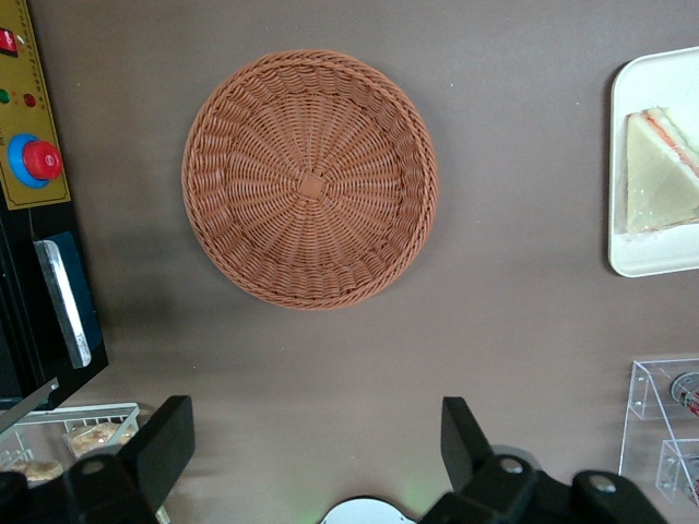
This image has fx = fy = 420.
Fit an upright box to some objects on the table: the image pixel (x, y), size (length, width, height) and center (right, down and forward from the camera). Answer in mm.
brown wicker basket: [310, 178], [283, 282, 57], [-49, -90, 509] mm

